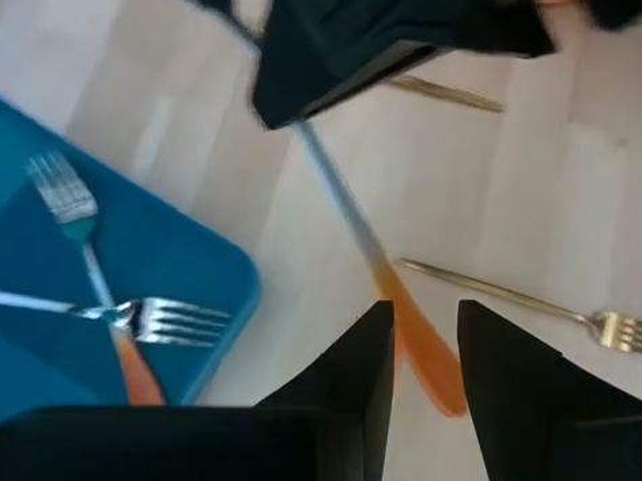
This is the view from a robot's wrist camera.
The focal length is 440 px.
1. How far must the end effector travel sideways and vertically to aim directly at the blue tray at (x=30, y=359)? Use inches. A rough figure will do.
Left by 8 inches, down by 4 inches.
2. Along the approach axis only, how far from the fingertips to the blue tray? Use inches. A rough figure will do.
5 inches.
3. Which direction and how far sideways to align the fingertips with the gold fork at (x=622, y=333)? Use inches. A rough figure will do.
Right by 6 inches.
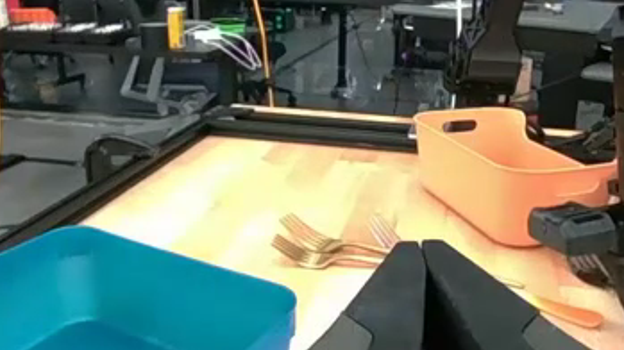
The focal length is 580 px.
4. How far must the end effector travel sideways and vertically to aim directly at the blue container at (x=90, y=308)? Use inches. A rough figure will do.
Left by 8 inches, down by 7 inches.
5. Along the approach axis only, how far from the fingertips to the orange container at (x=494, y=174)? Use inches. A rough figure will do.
15 inches.
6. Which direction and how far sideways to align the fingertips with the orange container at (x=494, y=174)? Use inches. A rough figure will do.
Right by 4 inches.
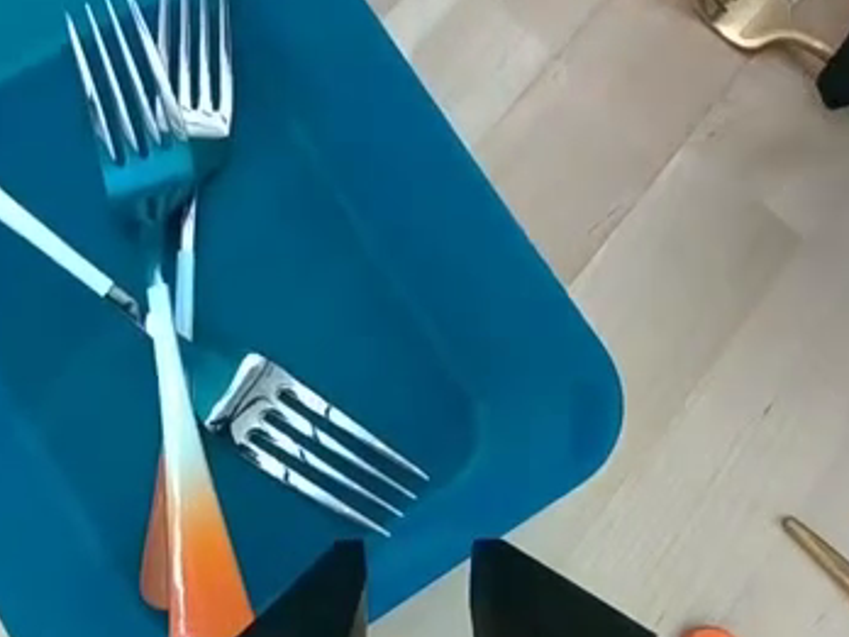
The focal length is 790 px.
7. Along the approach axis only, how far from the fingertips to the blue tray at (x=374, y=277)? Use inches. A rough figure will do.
5 inches.
